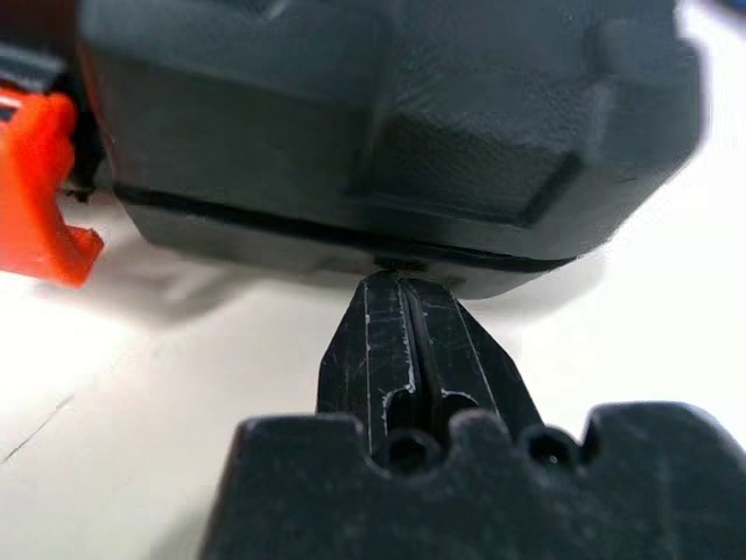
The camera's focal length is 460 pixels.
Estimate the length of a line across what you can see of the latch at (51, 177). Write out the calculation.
Physical span ≈ 3.3 cm
Opposite edges: (51, 93), (51, 281)
Apparent span = 281 - 93 = 188 px
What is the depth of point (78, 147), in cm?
7.7
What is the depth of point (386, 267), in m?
0.095
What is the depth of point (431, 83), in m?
0.061
